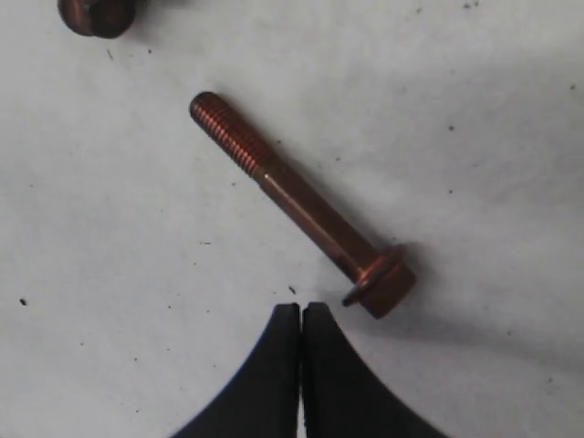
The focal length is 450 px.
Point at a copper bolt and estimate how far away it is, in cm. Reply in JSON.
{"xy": [301, 205], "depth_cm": 11.0}
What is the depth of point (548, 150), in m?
0.091
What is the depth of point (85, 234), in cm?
17.0
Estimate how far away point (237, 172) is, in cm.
12.8
